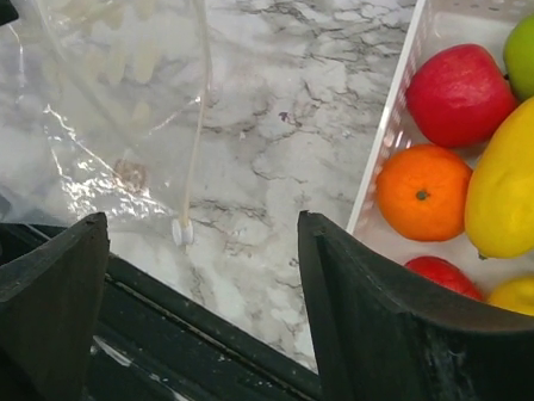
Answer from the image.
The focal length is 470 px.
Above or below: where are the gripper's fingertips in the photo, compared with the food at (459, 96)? below
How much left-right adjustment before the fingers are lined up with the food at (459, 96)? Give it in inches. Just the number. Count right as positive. 6.9
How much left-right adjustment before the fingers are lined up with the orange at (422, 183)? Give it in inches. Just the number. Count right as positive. 6.0
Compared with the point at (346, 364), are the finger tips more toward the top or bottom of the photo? top
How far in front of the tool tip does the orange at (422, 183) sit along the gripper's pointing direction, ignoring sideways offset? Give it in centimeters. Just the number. 12.5
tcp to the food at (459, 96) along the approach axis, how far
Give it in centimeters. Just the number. 16.6
